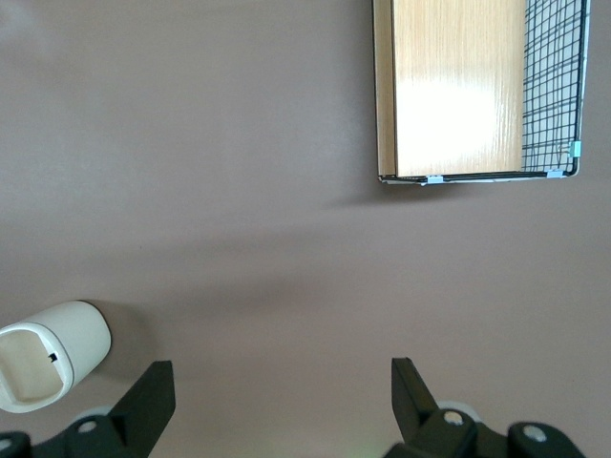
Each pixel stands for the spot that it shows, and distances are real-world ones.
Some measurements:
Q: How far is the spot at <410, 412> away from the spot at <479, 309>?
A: Straight line: 59.9cm.
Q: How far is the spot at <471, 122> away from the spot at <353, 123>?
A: Straight line: 20.2cm.
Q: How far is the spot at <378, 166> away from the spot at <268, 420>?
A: Straight line: 50.2cm.
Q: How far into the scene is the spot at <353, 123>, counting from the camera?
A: Around 60.0cm.
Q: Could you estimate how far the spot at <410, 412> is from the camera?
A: 10.9cm from the camera.
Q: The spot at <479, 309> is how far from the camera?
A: Roughly 63.9cm from the viewpoint.
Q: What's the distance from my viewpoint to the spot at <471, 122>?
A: Roughly 44.8cm.
